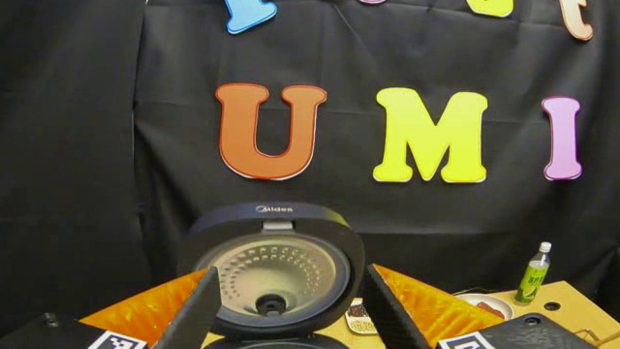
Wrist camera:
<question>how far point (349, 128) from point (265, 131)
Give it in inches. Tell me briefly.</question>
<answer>The vector from point (349, 128) to point (265, 131) has a length of 9.4 in.</answer>
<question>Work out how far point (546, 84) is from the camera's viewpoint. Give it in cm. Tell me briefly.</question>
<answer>From the viewpoint of this photo, point (546, 84) is 75.9 cm away.</answer>
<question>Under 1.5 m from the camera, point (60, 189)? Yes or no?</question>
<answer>Yes.</answer>
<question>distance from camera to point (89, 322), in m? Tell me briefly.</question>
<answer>Point (89, 322) is at a depth of 0.081 m.</answer>
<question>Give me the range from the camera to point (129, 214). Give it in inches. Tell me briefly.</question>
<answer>In this image, the depth of point (129, 214) is roughly 33.2 in.</answer>
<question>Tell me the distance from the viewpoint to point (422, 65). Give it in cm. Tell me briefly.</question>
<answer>In camera coordinates, point (422, 65) has a depth of 80.7 cm.</answer>
